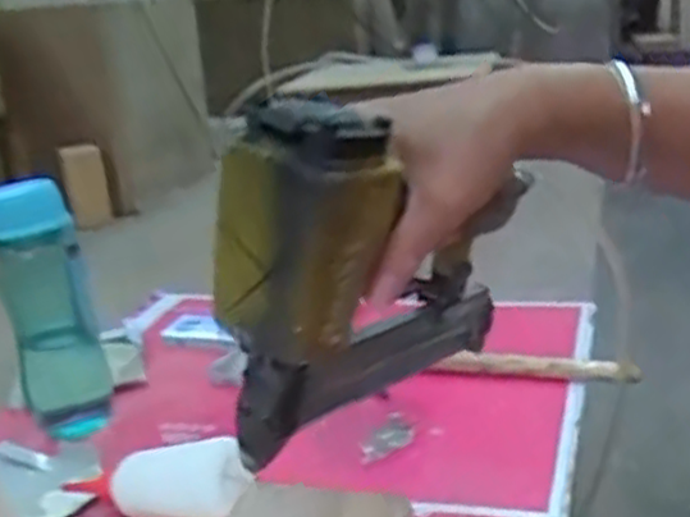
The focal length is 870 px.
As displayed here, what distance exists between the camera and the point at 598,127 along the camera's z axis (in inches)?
16.67

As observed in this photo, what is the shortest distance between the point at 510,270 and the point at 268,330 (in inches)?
28.01

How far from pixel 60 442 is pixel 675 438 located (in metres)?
1.531

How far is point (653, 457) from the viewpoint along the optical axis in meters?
1.871

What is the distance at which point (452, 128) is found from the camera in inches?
15.84

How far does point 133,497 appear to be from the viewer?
663 mm

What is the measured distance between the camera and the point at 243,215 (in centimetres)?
35.4

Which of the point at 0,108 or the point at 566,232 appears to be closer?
the point at 566,232

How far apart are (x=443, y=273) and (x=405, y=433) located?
0.307 metres

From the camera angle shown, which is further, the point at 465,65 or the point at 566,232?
the point at 465,65

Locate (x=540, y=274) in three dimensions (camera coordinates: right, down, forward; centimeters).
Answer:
(23.8, 1.9, 105.8)

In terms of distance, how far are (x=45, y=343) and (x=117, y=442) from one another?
0.122 m

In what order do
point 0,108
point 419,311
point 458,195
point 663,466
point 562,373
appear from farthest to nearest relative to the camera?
1. point 663,466
2. point 0,108
3. point 562,373
4. point 419,311
5. point 458,195

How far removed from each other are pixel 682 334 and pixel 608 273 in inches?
46.11

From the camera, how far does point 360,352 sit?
0.444m

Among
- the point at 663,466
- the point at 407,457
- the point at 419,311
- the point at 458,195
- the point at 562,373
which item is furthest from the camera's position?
the point at 663,466

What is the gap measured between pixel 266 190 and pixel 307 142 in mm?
27

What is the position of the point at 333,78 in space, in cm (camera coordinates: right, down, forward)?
(-2.1, -33.4, 163.4)

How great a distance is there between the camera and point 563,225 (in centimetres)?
108.5

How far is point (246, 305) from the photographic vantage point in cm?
36.6

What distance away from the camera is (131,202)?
159.6 centimetres

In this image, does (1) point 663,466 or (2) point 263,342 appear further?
(1) point 663,466

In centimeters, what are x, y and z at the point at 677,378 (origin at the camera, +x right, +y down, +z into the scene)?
(79.1, 28.4, 205.1)
